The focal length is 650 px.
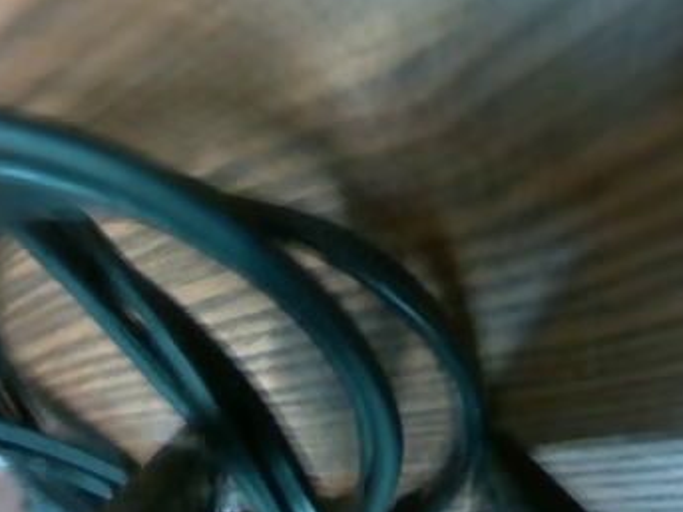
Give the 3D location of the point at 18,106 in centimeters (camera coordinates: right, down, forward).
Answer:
(-5.4, -2.5, 10.8)

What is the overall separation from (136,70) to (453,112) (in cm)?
4.7

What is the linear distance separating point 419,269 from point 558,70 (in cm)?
3.4

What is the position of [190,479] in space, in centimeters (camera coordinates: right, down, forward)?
(-1.8, 2.6, 7.8)

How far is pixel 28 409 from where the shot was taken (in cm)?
16.4

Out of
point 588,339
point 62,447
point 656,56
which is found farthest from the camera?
point 62,447

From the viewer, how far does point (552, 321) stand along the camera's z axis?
0.277 feet

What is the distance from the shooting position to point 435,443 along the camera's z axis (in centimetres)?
10.8

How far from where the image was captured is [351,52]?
0.249ft

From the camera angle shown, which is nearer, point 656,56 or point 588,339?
point 656,56

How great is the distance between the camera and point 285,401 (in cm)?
12.0

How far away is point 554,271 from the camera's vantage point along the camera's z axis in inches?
3.15

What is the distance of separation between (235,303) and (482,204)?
0.163 feet

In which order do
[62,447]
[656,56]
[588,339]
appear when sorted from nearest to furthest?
[656,56] < [588,339] < [62,447]

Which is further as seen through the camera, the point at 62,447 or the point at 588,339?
the point at 62,447

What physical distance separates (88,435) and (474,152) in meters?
0.131

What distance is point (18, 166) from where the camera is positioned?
0.249 ft

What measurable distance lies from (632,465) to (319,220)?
0.056 metres

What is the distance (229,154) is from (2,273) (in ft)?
0.249

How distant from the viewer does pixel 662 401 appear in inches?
3.28

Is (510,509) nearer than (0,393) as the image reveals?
Yes

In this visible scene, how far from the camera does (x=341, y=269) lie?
3.61 inches

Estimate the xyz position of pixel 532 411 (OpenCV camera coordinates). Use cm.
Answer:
(2.8, 2.2, 9.4)
